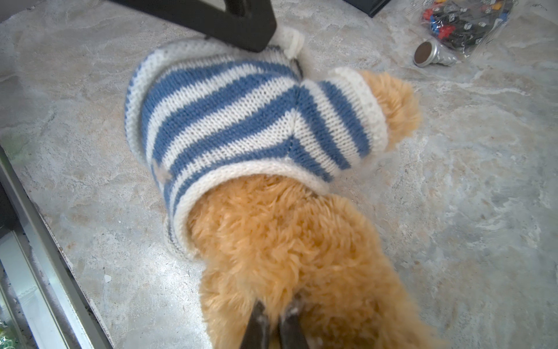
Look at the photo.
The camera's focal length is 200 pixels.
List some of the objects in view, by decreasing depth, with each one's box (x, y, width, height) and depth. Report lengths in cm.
1. clear plastic bag: [421, 0, 93, 58]; 26.9 cm
2. silver metal cap: [414, 39, 44, 28]; 25.7 cm
3. blue striped knitted sweater: [125, 28, 262, 227]; 9.0 cm

